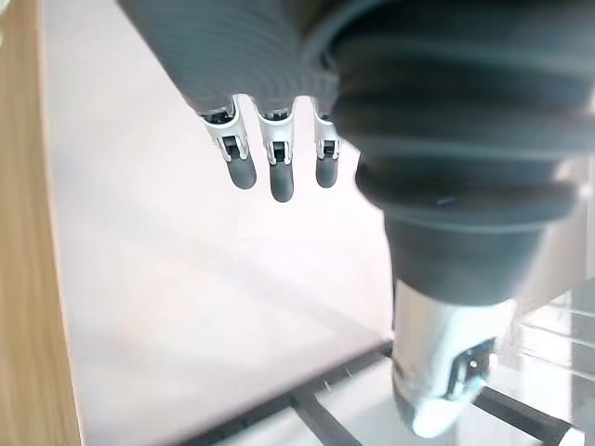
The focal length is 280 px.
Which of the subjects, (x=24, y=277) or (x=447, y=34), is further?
(x=24, y=277)

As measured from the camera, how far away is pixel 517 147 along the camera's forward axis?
0.151 feet

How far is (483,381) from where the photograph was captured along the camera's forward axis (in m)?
0.069

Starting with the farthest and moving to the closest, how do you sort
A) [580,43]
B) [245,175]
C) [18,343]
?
1. [18,343]
2. [245,175]
3. [580,43]

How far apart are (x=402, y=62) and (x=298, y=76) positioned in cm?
2.5

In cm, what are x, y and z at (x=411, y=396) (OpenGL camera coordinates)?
(2.9, -4.6, -7.8)

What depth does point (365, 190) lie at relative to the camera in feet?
0.238

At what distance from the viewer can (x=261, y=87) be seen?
6.6 cm

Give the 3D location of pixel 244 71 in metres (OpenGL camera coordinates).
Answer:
(-0.014, 0.034, -0.060)

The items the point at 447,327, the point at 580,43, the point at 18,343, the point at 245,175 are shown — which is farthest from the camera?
the point at 18,343

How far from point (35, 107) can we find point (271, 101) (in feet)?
0.883

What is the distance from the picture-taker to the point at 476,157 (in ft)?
0.163

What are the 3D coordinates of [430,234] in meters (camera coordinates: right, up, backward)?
(0.025, -0.001, -0.056)

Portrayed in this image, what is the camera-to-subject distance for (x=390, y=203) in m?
0.061

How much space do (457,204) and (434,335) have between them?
3.2cm

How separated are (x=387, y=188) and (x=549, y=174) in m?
0.027

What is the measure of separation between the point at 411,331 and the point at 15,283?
29.9 centimetres

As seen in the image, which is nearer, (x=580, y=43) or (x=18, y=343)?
(x=580, y=43)

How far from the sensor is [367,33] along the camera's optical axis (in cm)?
4.1

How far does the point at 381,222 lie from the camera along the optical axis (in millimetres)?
566

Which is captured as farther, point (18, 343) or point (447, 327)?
point (18, 343)

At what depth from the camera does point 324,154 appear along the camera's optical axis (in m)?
0.147
